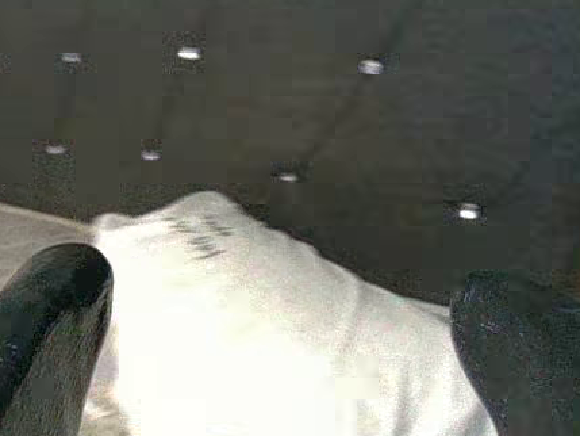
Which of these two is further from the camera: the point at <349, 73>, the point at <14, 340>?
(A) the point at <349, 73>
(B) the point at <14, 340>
A
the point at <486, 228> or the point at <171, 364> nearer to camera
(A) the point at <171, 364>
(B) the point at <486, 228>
A
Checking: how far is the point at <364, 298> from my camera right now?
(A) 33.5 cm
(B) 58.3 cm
B
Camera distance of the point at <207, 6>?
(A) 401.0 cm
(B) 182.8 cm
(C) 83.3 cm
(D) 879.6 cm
C
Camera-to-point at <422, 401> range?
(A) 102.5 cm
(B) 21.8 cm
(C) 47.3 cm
C
